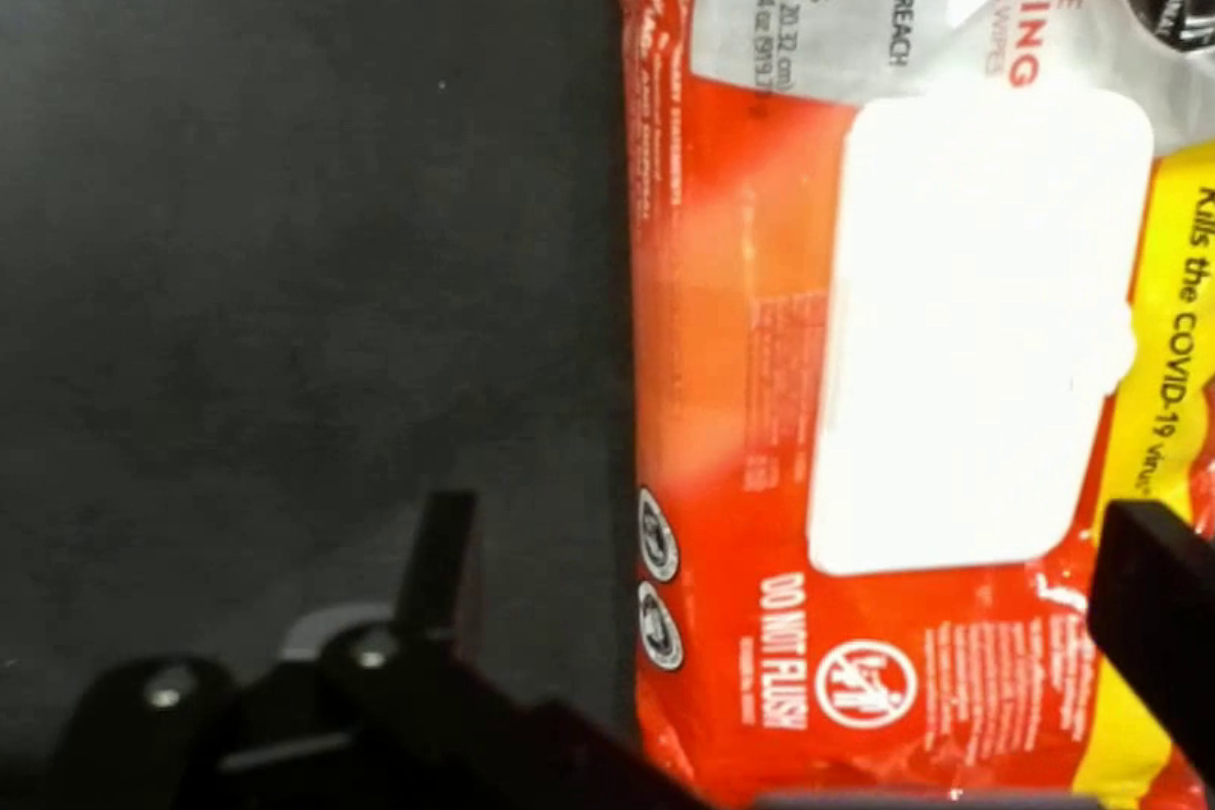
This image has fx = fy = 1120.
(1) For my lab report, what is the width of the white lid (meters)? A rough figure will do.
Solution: about 0.07 m
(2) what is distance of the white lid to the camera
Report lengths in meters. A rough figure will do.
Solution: about 0.23 m
